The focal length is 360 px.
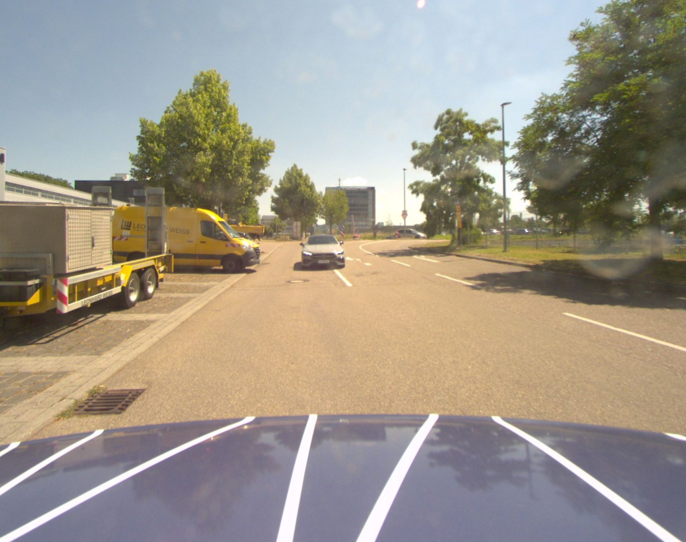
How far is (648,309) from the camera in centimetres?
738

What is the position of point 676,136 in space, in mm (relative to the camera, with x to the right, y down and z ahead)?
(7014, -2874, 7964)

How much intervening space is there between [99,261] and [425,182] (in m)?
23.2

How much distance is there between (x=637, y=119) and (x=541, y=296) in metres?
4.99

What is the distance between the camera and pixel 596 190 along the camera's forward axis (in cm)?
967

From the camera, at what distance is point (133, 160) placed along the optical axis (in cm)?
1458

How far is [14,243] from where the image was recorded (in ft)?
15.2

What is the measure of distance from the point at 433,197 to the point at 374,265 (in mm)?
9500

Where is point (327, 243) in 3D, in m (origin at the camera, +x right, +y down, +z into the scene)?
(-0.89, -1.40, 17.73)

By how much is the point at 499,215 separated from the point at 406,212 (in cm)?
2003

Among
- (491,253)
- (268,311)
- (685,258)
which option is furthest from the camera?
(491,253)

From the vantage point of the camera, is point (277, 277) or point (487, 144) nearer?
point (277, 277)

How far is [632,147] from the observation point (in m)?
8.47

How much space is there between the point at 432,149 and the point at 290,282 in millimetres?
13911

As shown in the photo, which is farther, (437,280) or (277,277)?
(277,277)

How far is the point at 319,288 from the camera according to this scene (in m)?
10.7

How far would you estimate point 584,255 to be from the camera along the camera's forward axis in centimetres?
1495

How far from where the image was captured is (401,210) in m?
41.7

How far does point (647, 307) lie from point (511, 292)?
8.15ft

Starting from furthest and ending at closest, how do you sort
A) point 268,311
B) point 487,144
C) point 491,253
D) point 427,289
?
point 487,144 > point 491,253 > point 427,289 > point 268,311

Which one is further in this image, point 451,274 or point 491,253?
point 491,253

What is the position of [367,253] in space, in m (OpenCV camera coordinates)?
(1.45, -1.14, 23.03)

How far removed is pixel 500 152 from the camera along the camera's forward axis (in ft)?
75.8
